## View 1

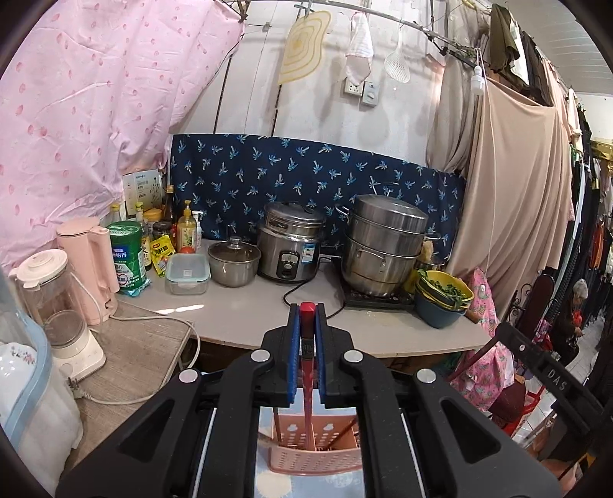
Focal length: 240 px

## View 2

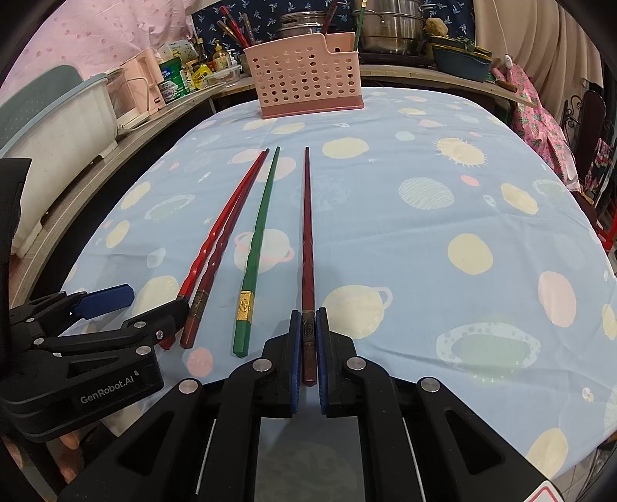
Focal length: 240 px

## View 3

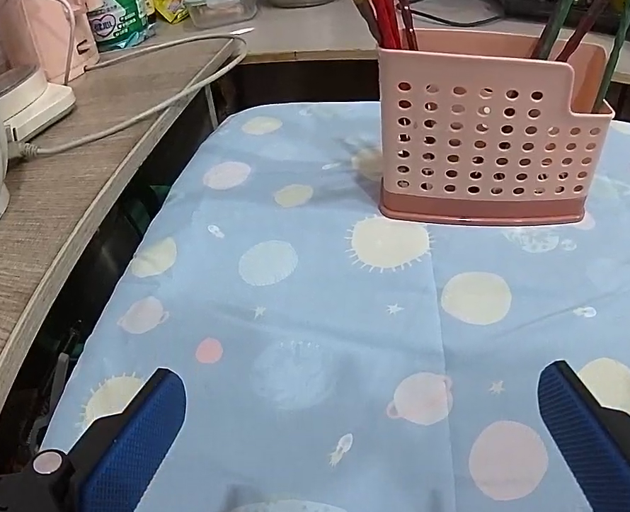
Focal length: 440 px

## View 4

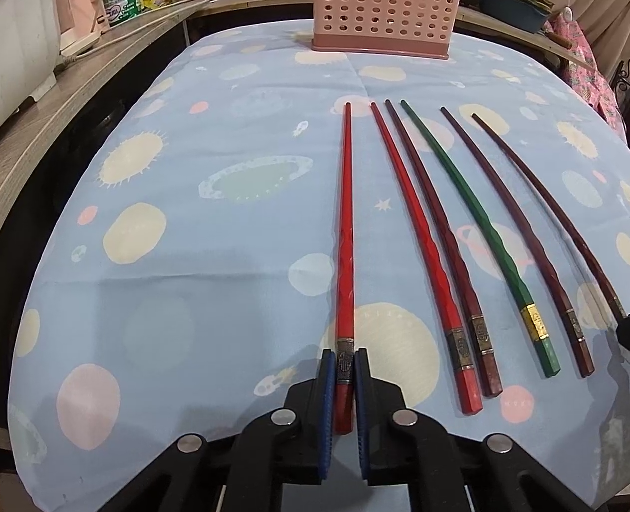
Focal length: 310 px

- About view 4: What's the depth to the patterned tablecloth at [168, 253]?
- Roughly 160 millimetres
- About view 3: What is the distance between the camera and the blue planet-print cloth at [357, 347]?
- Roughly 276 millimetres
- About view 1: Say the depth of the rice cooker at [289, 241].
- Roughly 785 millimetres
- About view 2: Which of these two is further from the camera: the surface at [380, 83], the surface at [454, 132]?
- The surface at [380, 83]
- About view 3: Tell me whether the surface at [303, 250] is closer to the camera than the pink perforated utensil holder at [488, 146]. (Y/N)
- N
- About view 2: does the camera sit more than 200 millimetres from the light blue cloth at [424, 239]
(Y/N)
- N
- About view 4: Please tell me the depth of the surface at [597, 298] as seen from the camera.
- Roughly 133 millimetres
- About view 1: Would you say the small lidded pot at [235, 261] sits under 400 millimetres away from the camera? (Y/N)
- N
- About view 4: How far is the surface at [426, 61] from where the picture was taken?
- Roughly 313 millimetres
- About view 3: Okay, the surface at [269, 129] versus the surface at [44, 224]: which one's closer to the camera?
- The surface at [44, 224]
